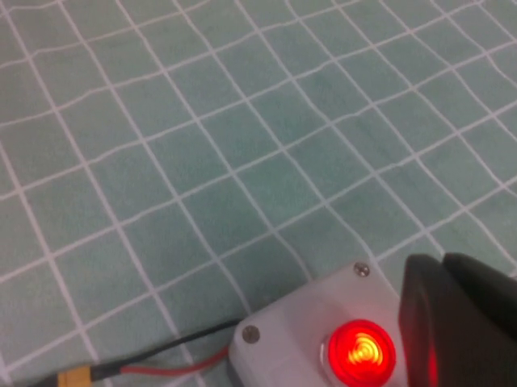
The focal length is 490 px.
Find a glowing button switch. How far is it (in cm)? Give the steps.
Location: (361, 351)
Edge pixels: (327, 353), (395, 353)
Apparent size = 395 − 327 = 68 px
Real size ≈ 2.5 cm
Depth = focal length × real size ÷ apparent size = 490 × 2.5 ÷ 68 = 18.0 cm
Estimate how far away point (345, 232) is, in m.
0.290
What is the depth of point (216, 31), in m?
0.362
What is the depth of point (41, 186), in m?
0.284
